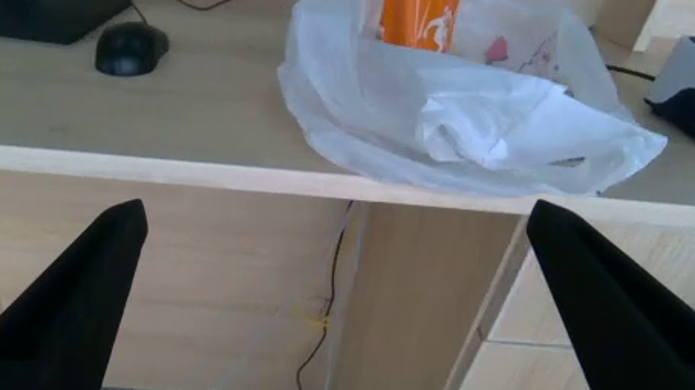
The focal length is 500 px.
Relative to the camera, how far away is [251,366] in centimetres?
107.8

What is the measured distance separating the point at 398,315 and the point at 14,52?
0.499 meters

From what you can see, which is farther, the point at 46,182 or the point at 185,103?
the point at 46,182

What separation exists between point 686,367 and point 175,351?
1.099 metres

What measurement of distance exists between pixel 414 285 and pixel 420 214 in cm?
8.3

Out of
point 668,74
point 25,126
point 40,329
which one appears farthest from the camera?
point 668,74

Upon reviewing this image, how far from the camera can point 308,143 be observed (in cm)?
33.4

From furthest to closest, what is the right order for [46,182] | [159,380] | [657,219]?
[159,380], [46,182], [657,219]

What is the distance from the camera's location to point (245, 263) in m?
0.920

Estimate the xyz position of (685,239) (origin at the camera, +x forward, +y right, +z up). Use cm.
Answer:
(39.6, 25.3, -3.5)

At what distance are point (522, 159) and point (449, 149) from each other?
0.130ft

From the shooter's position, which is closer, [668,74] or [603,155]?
[603,155]

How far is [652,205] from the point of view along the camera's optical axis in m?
0.372

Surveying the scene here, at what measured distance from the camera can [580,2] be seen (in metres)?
0.798

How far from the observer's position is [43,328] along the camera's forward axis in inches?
3.11

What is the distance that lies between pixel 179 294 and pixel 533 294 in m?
0.733

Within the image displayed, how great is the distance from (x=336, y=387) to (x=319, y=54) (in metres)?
0.824

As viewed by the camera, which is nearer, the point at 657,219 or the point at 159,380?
the point at 657,219

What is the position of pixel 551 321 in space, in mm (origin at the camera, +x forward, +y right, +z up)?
(436, 174, -110)

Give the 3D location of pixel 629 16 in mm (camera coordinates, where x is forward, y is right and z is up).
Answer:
(719, 375, 237)

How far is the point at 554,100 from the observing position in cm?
23.1

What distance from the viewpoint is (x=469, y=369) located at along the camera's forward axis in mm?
447

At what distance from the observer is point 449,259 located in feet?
1.636
